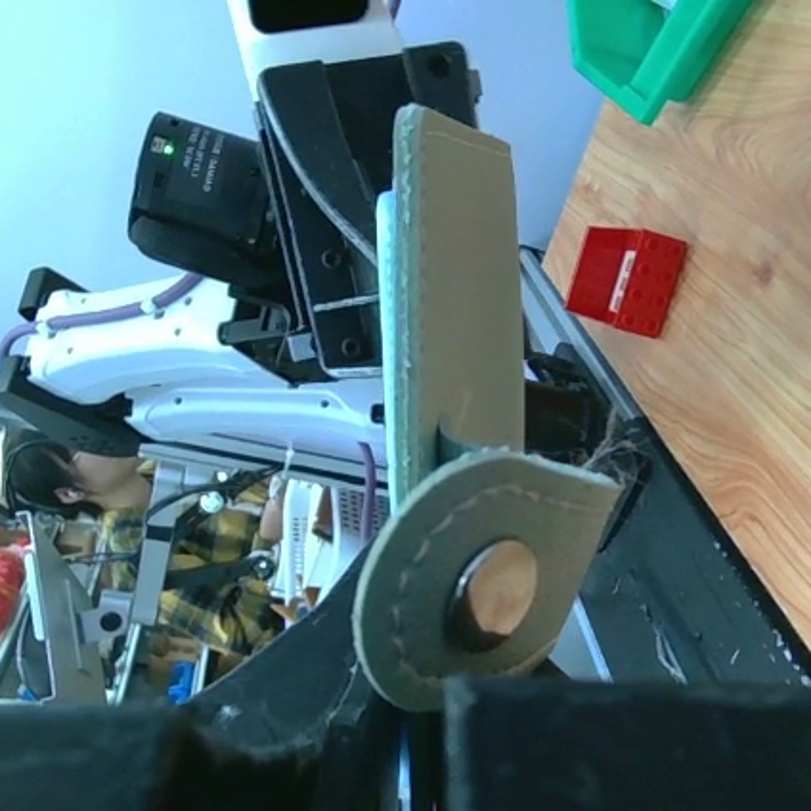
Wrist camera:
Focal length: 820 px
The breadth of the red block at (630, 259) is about 6 cm.
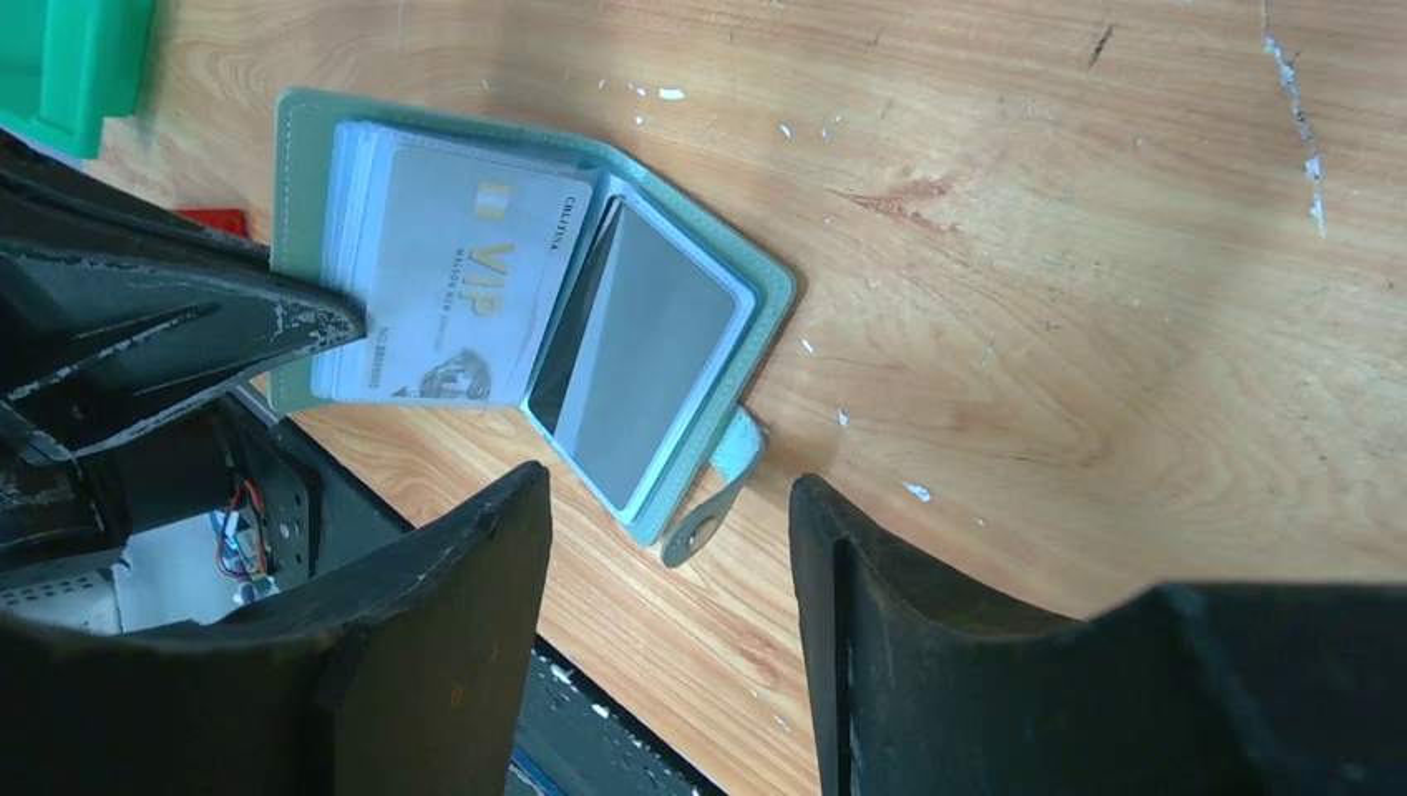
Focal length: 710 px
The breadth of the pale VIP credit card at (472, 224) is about 6 cm.
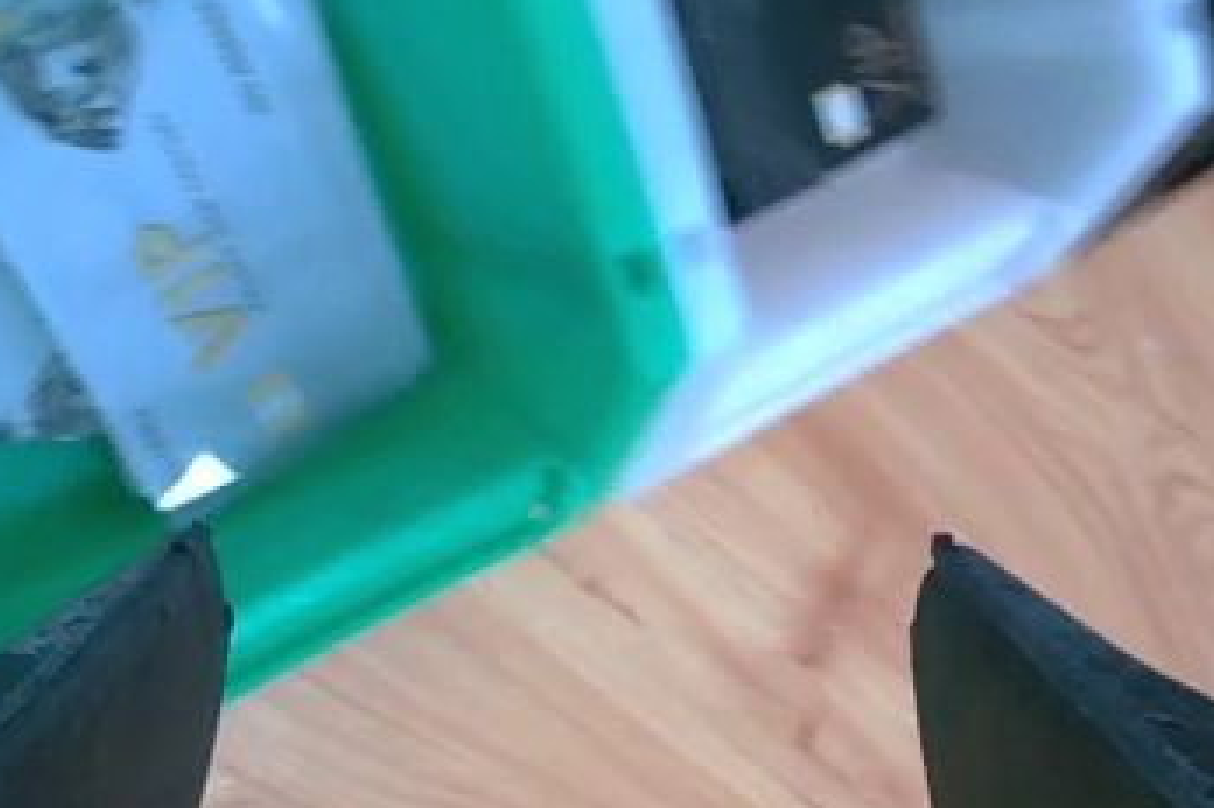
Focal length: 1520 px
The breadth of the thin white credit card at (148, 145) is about 6 cm.
